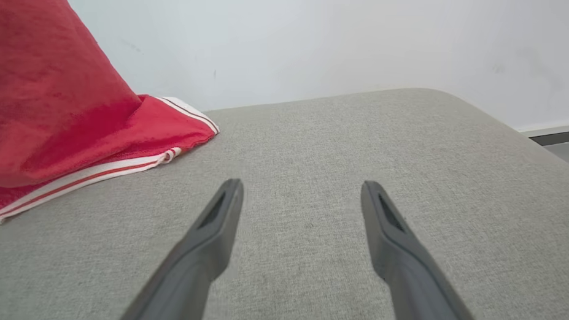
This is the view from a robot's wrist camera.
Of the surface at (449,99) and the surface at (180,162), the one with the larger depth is the surface at (449,99).
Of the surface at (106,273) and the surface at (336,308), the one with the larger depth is the surface at (106,273).
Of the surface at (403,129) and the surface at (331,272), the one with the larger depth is the surface at (403,129).
